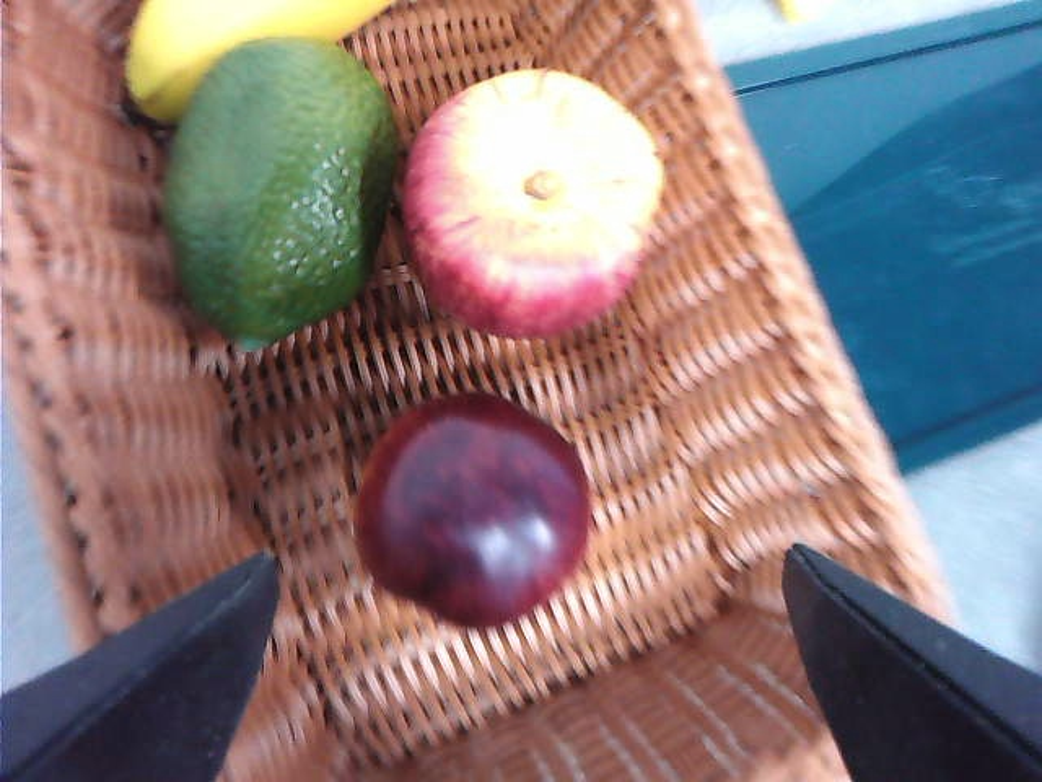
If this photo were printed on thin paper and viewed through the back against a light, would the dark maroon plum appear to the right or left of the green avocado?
Left.
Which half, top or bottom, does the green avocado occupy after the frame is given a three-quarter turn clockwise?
Bottom.
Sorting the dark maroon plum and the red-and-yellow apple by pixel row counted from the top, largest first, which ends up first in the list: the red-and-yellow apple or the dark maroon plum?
The dark maroon plum.
